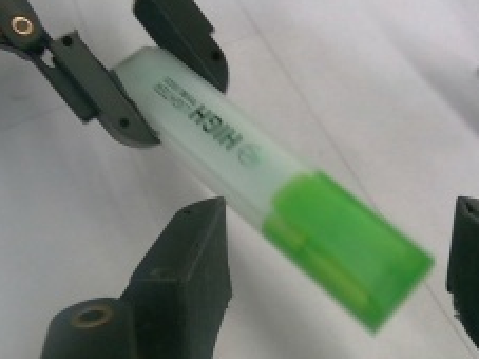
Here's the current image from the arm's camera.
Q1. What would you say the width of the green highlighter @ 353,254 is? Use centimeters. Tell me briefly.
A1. 2 cm or so.

